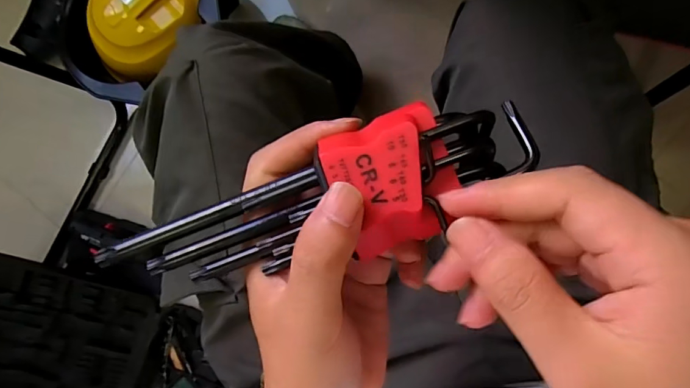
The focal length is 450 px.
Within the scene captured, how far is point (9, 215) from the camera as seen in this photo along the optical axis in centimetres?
116.3

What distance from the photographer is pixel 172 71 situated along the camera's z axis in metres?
0.357

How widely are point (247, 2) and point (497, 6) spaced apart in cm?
67.1

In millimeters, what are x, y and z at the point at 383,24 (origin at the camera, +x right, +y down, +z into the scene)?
(77, -335, 879)

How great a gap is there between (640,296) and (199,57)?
1.117ft

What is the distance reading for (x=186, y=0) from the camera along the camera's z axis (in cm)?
74.4

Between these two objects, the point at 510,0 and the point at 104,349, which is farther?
the point at 104,349

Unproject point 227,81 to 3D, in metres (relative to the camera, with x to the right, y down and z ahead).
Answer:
(-0.093, -0.089, 0.354)

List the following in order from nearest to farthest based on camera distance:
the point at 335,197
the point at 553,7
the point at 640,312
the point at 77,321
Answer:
the point at 640,312, the point at 335,197, the point at 553,7, the point at 77,321

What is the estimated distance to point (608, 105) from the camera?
363mm

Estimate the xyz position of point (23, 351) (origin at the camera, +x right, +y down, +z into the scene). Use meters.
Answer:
(-0.591, 0.289, 0.831)

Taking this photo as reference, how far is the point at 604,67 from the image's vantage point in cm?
36.3

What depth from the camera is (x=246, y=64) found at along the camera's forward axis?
0.361 m

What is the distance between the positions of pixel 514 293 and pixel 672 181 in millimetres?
902

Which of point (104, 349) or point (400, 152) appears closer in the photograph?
point (400, 152)

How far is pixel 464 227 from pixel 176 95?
0.284 metres

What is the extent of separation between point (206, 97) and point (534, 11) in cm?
27.7

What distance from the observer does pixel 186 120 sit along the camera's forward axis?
0.353 metres

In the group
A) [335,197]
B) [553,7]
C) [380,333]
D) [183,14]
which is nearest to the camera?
[335,197]

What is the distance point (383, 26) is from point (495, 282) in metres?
0.821

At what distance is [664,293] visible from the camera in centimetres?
12.5

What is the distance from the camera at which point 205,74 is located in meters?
0.359

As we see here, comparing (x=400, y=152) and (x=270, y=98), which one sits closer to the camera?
(x=400, y=152)
